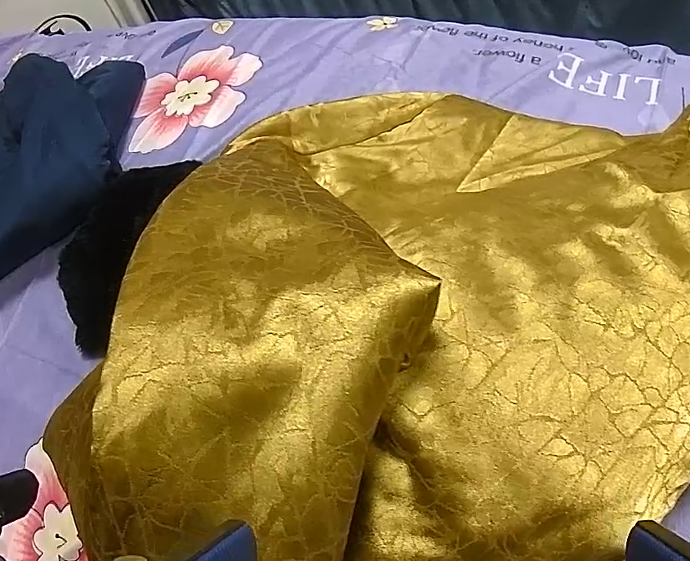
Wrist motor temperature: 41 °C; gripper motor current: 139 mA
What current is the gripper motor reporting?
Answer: 139 mA
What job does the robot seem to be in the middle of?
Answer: Probably folding or sorting fabric items
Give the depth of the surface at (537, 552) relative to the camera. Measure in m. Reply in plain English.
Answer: Approximately 0.203m.
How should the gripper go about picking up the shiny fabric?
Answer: Pinch it gently by a corner or edge and lift slowly so the smooth cloth doesn't slip or snag.
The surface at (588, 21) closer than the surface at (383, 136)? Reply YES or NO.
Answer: NO
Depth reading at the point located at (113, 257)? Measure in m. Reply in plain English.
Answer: Close to 0.384m.
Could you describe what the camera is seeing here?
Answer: A shiny gold piece of fabric with a crackle-like pattern lies rumpled and partly folded over on a purple sheet printed with pink flowers and white lettering. On the left are a dark blue piece of cloth and something black and fluffy. Parts of the gripper show along the bottom edge.
